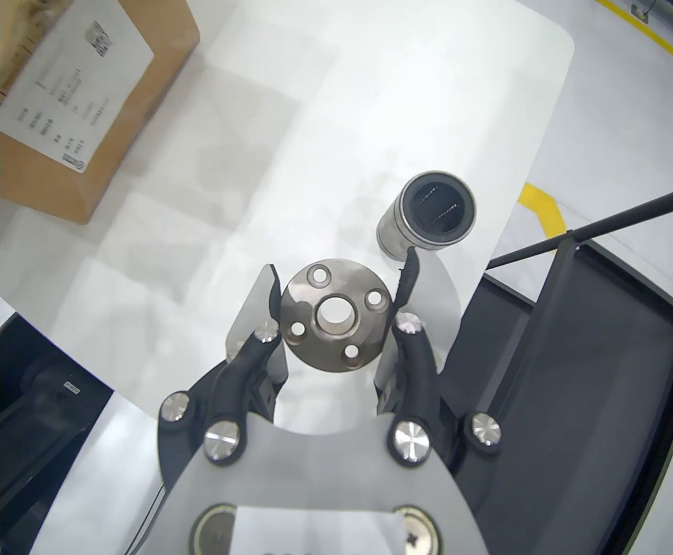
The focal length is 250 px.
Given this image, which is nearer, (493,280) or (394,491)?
(394,491)

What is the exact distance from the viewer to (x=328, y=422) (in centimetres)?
21.2

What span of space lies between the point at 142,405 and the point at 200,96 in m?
0.304

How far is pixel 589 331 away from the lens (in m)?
0.424

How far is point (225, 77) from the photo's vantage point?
256mm

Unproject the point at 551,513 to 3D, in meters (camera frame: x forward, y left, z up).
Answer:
(0.373, -0.395, -0.424)

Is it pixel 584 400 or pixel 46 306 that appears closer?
pixel 46 306

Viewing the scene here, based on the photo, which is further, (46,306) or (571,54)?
(571,54)

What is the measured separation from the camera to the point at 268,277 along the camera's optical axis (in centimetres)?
11.3

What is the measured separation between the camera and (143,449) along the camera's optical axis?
0.440 m

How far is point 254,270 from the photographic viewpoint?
22.9 centimetres

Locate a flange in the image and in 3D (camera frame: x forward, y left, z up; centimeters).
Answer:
[305,302], at (11.2, 0.9, -1.5)

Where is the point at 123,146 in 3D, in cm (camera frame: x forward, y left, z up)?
(23.5, 19.5, 11.9)

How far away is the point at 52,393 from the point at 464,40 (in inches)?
38.06

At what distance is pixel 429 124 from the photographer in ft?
0.808

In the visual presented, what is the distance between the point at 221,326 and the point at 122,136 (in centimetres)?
20.4

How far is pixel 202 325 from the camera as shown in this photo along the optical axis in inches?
8.77

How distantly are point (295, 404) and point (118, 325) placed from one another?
0.175m
